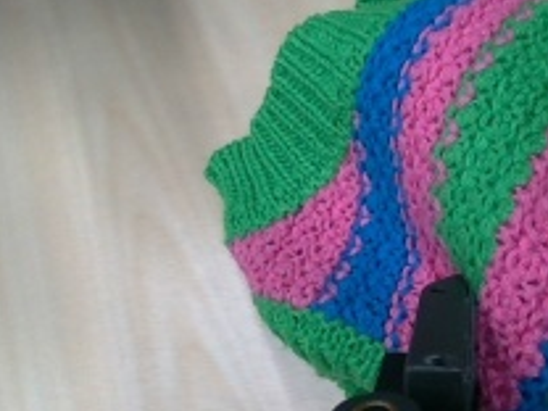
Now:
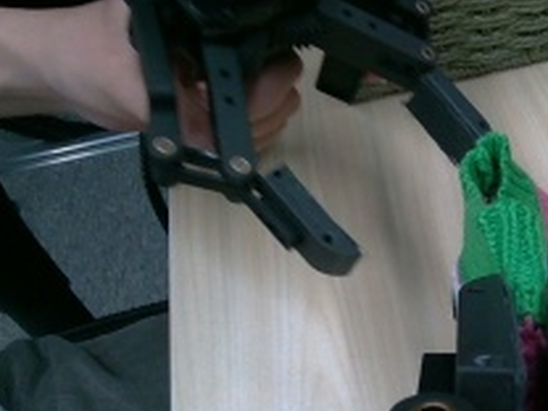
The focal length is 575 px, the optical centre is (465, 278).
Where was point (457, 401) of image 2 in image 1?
on the gripper
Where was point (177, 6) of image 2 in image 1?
out of view
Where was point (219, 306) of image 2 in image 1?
out of view
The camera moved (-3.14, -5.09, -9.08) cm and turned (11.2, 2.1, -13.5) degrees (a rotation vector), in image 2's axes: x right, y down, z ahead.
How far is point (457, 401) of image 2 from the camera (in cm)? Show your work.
Same point in image 1: it moves with the camera, so can't triangulate
Estimated depth ≈ 7.0 cm
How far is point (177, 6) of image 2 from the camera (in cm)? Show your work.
Same point in image 1: out of view, so can't triangulate
Estimated depth ≈ 19.3 cm
